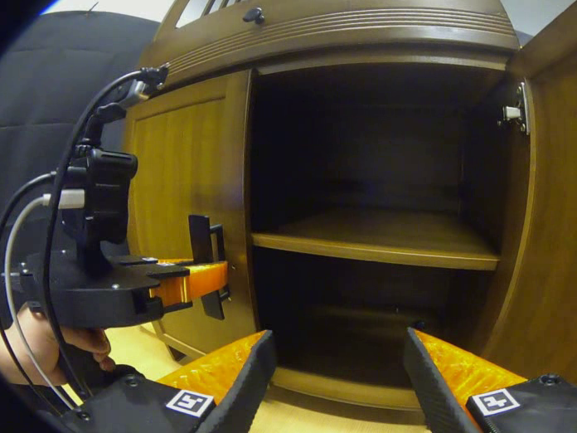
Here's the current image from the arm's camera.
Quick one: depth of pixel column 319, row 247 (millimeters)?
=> The depth is 265 mm.
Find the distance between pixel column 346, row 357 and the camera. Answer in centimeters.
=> Its depth is about 40.5 cm.
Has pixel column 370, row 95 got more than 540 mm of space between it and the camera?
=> No
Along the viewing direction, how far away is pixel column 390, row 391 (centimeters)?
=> Approximately 30.2 cm.
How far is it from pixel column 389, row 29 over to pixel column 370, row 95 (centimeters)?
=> It comes to 21.4 cm.
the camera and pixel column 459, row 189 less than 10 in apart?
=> No
